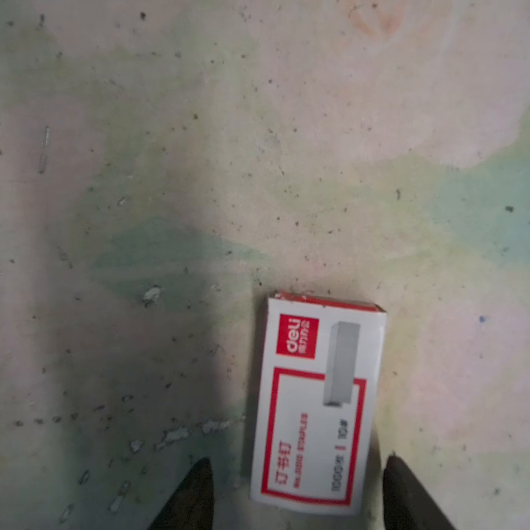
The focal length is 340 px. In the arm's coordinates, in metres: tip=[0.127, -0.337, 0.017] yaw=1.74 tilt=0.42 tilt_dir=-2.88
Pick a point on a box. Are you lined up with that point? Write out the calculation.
Box: pixel (317, 406)
Spot straight below the gripper: (293, 473)
Gap right in the picture ≈ 0.006 m
Gap up in the picture ≈ 0.018 m
Picture right, in the arm's axes = (cos(yaw), sin(yaw)) = (cos(1.74), sin(1.74)) = (-0.168, 0.986)
Picture up, in the arm's axes = (-sin(yaw), cos(yaw)) = (-0.986, -0.168)
Move = gap right × picture right + gap up × picture up = 0.006 × (-0.168, 0.986) + 0.018 × (-0.986, -0.168) = (-0.019, 0.003) m
Target = tip + move = (0.127, -0.337) + (-0.019, 0.003) = (0.108, -0.334) m
Distance to move = √((-0.019)² + 0.003²) = 0.019 m
Lined up (within 0.02 m)? 0.019 < 0.02, so yes
